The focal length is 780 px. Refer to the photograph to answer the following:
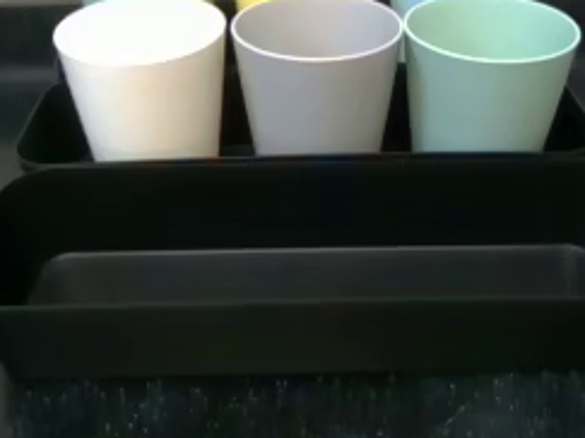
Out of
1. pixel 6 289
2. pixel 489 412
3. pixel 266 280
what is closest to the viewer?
pixel 489 412

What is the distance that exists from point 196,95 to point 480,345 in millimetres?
158

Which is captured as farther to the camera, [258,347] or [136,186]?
[136,186]

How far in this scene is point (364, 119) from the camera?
1.109ft

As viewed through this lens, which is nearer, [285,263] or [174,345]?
[174,345]

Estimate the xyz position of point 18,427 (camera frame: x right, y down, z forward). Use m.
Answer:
(-0.097, 0.073, 0.281)

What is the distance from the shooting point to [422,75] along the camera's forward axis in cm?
33.3

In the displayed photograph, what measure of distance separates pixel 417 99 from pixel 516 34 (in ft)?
0.20

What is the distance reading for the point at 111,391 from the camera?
0.29 m

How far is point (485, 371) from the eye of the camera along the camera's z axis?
0.956 feet

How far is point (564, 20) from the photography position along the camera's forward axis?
1.114 feet

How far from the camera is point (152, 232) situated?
13.61 inches

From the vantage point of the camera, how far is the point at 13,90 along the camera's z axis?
0.48 m

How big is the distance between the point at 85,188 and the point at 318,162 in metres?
0.10

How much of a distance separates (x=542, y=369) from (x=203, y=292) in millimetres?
139

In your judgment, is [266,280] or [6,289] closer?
[6,289]

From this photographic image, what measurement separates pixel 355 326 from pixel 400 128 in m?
0.13

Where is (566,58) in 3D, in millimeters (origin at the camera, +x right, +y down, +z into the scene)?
(114, -66, 318)

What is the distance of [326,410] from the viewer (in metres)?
0.28

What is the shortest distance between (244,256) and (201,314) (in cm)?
8.2

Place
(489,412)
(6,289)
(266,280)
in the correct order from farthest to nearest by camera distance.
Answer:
(266,280), (6,289), (489,412)

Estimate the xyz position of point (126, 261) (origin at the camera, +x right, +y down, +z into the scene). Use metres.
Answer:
(-0.073, 0.018, 0.348)

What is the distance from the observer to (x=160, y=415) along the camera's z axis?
0.28 m
